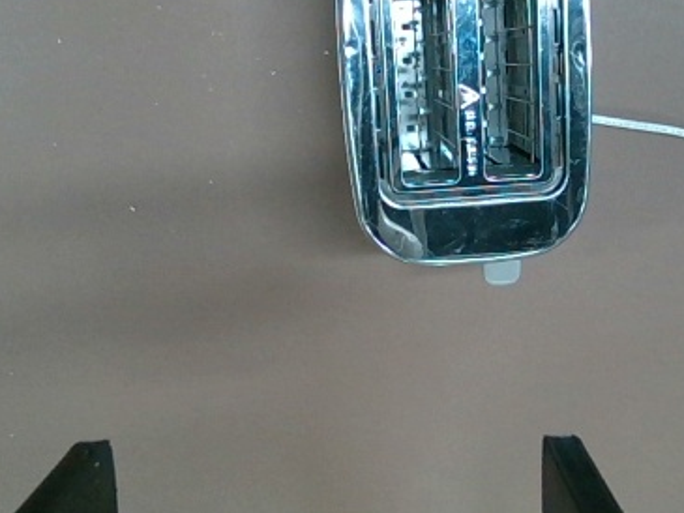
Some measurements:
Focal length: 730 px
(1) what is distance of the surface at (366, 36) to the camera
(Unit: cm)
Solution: 43.3 cm
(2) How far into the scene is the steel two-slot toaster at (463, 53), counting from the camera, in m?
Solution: 0.430 m
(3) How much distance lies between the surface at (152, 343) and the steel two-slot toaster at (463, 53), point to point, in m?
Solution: 0.406 m
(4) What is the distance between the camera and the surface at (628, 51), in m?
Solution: 0.599 m
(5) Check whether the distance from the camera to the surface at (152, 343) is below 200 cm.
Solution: yes
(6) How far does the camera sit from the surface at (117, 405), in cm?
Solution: 69.9 cm
